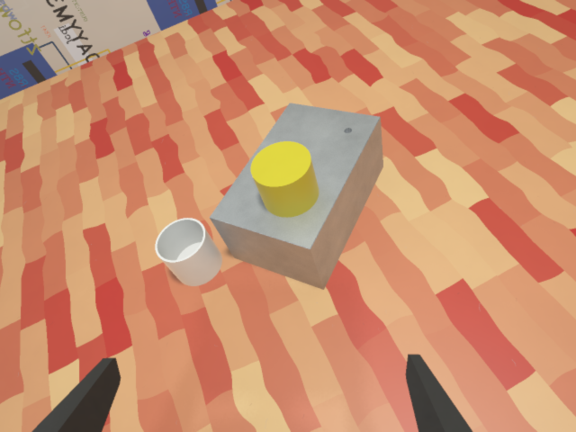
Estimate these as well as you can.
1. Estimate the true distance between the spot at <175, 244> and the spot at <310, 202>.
0.160 m.
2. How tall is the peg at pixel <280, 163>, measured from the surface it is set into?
0.040 m.
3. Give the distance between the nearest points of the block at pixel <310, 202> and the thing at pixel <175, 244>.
0.013 m.
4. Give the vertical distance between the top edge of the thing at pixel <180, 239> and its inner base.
0.040 m.
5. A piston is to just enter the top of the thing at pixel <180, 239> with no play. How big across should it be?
0.046 m.
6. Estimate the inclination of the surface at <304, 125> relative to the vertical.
90°.
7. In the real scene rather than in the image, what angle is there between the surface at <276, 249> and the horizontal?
90°.
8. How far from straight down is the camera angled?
39°.
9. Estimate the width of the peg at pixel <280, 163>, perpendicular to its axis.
0.050 m.
